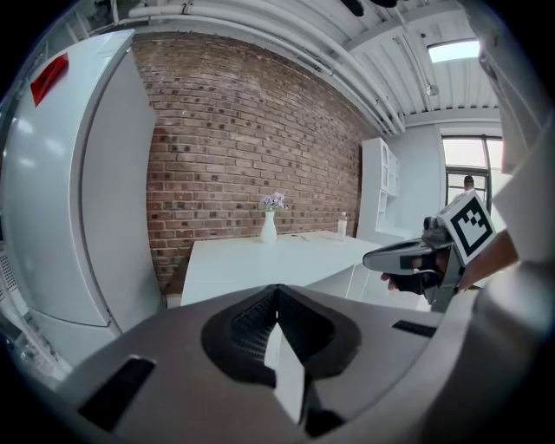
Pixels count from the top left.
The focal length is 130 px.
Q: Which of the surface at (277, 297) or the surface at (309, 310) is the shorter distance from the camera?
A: The surface at (309, 310) is the nearer one.
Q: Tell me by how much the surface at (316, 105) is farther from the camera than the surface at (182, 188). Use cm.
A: Estimated 36.9 centimeters.
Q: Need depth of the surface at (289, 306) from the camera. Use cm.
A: Maybe 9.0 centimeters.
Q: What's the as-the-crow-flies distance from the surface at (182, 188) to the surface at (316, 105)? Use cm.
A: Roughly 143.5 centimeters.
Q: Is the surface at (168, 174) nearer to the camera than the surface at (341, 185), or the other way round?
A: The surface at (168, 174) is closest.
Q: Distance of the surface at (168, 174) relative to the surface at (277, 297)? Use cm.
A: 88.9 centimeters or so.
